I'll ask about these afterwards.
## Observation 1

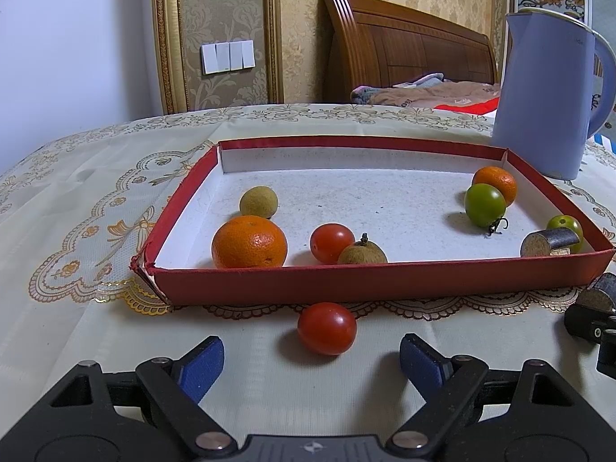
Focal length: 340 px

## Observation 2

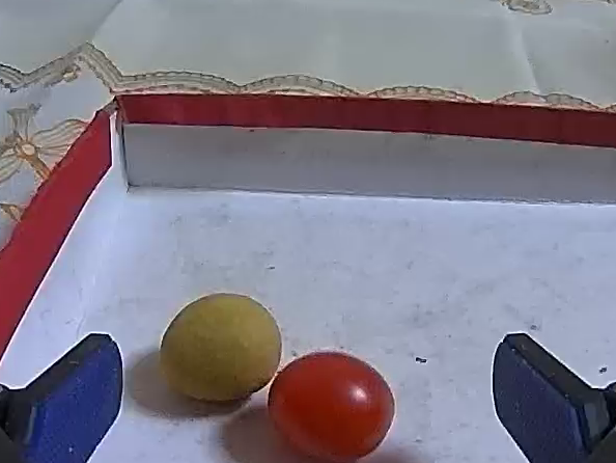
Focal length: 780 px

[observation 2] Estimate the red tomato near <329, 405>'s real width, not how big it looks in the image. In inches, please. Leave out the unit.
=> 1.0
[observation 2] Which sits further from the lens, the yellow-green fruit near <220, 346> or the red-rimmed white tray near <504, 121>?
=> red-rimmed white tray
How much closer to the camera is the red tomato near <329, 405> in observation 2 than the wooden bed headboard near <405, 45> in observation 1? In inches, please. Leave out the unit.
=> 43.1
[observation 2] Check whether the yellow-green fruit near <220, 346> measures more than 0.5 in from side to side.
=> Yes
